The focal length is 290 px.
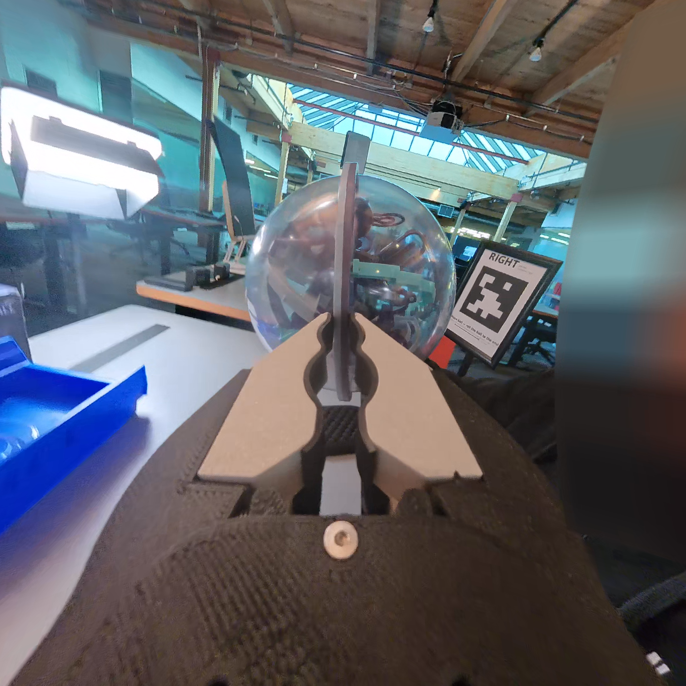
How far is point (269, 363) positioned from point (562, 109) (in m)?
6.272

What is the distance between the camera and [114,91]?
4750 millimetres

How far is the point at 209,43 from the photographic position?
4.234 metres

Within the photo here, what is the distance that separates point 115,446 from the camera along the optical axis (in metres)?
0.445

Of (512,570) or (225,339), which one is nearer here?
(512,570)

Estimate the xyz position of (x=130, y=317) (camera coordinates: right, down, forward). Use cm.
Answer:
(-62.2, -7.6, 84.4)

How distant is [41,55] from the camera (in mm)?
3835

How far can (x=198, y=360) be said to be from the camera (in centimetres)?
71.5

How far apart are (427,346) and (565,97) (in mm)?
6151

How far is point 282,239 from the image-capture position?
0.160 meters

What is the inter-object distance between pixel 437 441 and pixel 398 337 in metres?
0.093

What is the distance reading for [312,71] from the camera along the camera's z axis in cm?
440.6

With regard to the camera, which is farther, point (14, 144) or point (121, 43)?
point (121, 43)

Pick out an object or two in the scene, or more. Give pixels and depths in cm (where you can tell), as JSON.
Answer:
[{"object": "maze ball", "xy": [393, 267], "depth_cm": 15.4}, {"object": "framed marker sign", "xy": [497, 297], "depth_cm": 81.1}, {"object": "blue bin", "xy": [63, 408]}, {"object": "white table", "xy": [178, 356], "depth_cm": 71.4}]

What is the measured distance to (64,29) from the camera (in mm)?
4029

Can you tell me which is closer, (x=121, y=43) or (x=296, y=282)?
(x=296, y=282)

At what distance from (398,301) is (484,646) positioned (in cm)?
13.6

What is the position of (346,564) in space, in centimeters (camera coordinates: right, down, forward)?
(0.1, 3.7, 4.8)
